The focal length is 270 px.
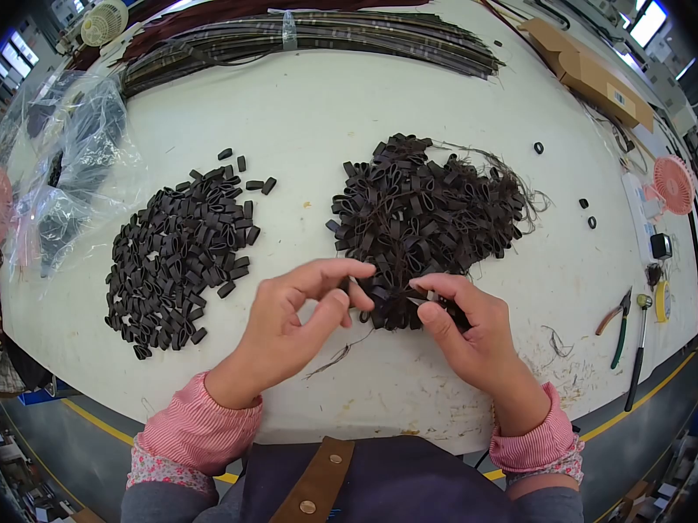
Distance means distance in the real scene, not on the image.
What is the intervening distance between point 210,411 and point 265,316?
4.04 inches

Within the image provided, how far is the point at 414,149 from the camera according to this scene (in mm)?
316

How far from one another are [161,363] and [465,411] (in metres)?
0.386

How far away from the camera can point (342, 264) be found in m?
0.204

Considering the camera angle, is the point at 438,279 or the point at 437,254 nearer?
the point at 438,279

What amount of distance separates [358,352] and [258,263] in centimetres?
15.1

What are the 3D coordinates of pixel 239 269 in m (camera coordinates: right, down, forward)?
(-0.126, 0.008, 0.290)

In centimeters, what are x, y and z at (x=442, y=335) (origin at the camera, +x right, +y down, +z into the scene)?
(7.7, 6.1, 20.5)

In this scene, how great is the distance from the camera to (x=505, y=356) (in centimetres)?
18.8

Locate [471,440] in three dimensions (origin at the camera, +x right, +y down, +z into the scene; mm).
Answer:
(154, 221, 251)

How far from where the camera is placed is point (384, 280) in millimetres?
271

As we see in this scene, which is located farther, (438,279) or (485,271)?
(485,271)

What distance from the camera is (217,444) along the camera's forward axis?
0.603ft

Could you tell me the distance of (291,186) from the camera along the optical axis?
0.320 m

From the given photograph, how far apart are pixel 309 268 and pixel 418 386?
0.187 meters

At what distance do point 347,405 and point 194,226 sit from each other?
0.932ft

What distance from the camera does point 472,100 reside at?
366 millimetres

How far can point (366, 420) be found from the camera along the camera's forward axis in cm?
25.9

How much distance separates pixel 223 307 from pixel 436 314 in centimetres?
23.0

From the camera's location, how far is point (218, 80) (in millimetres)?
376
